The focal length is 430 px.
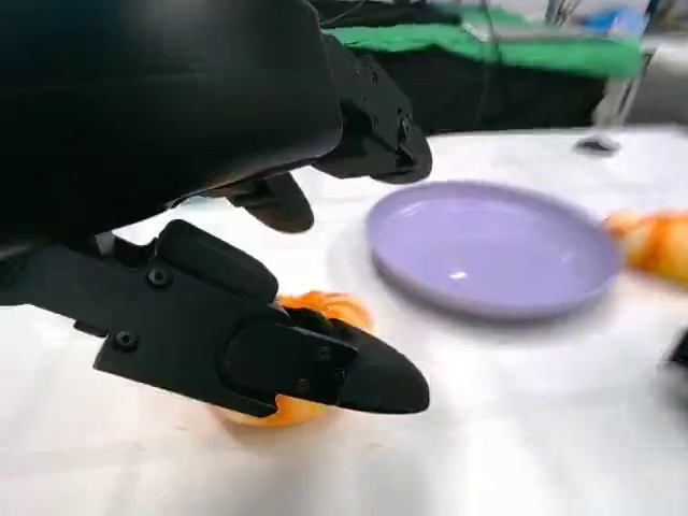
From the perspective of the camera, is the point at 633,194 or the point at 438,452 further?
the point at 633,194

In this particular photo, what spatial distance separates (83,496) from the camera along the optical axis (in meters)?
0.198

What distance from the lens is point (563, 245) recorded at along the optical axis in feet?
1.245

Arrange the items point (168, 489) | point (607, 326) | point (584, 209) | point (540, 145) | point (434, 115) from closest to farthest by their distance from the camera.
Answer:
point (168, 489) < point (607, 326) < point (584, 209) < point (540, 145) < point (434, 115)

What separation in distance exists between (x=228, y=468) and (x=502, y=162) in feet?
1.769

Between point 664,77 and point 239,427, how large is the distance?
1186 millimetres

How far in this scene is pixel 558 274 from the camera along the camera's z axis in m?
0.353

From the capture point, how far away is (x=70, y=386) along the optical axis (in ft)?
0.833

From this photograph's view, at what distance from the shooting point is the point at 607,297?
1.107 feet

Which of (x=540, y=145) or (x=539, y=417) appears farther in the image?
(x=540, y=145)

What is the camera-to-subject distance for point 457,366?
10.88 inches

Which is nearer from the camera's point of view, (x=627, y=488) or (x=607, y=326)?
(x=627, y=488)

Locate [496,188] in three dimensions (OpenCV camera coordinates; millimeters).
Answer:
(152, -74, 438)

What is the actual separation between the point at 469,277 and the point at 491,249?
5.3cm

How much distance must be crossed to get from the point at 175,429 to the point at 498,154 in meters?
0.574

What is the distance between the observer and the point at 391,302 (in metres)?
0.331

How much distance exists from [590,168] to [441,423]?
50.7 cm

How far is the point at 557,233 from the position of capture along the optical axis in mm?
390

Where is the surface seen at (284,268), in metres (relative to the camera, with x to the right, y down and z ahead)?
(-0.056, 0.007, 0.367)

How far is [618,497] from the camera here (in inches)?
7.98

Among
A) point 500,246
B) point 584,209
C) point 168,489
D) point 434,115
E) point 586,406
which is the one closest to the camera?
point 168,489

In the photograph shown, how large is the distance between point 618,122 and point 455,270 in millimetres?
826

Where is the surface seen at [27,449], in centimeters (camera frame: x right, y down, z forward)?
(-16.8, 9.9, 21.8)
